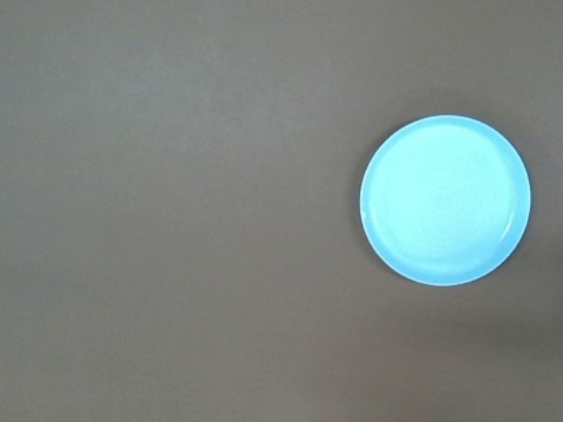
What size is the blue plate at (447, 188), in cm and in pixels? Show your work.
Real span: about 18.6 cm
Edges: (445, 115), (445, 285)
Apparent span = 285 - 115 = 170 px
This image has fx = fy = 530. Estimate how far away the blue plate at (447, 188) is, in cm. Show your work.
Depth = focal length * real span / apparent span = 530 * 18.6 / 170 = 58.0 cm
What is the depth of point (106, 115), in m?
0.588
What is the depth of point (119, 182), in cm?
60.2
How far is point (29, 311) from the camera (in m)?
0.632
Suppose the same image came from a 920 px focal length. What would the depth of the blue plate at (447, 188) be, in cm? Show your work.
Depth = focal length * real span / apparent span = 920 * 18.6 / 170 = 100.7 cm
